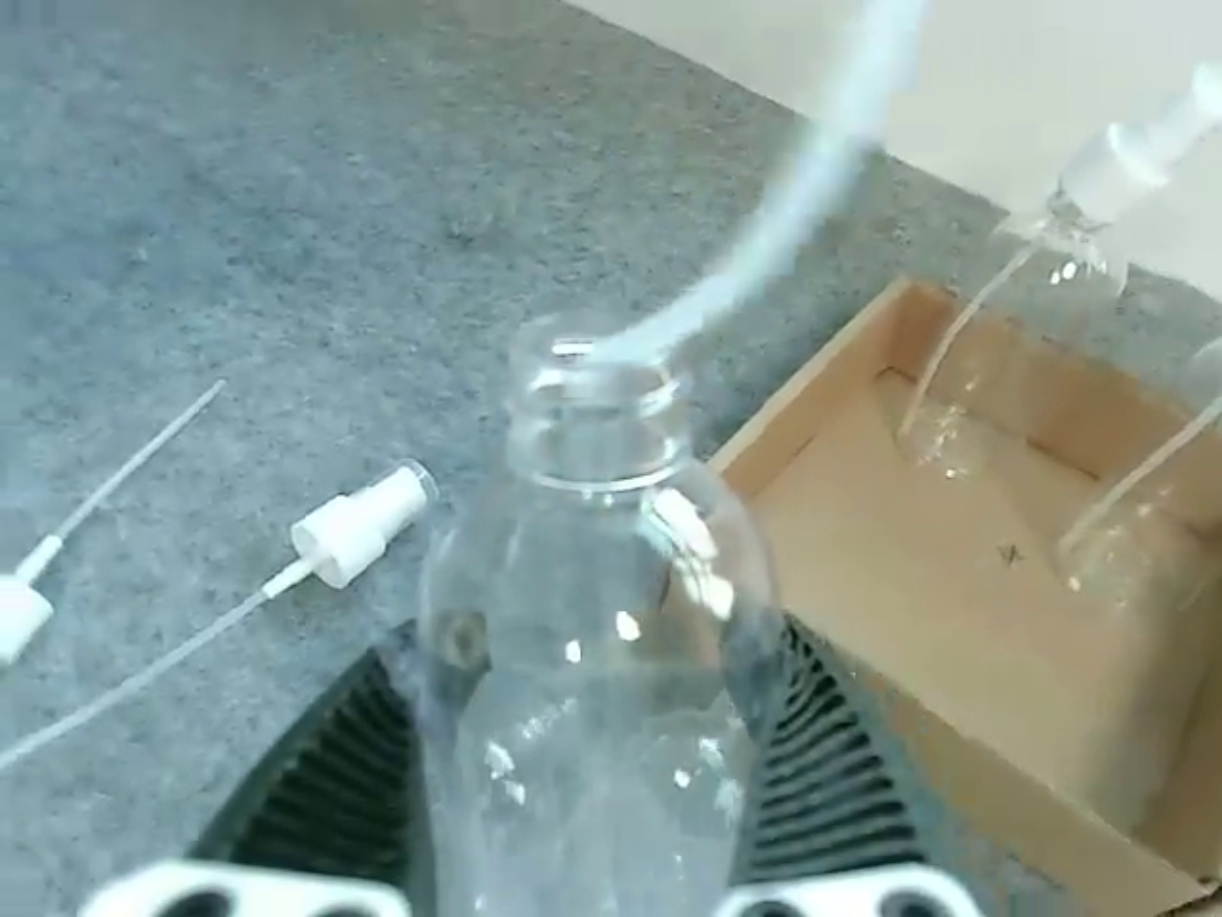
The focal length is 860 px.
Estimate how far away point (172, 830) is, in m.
0.207
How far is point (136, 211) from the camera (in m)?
0.365
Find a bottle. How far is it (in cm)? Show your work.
Location: (1045, 268)
Endpoints: (924, 464), (1165, 103)
Span in the image = √((1165 − 924)² + (464 − 103)²) = 434 px
Actual span ≈ 13.3 cm
Distance = focal length × actual span ÷ span in the image = 860 × 13.3 ÷ 434 = 26.4 cm
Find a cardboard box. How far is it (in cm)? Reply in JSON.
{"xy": [1058, 717], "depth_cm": 24.7}
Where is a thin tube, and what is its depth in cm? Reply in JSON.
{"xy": [816, 180], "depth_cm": 43.4}
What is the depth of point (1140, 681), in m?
0.257
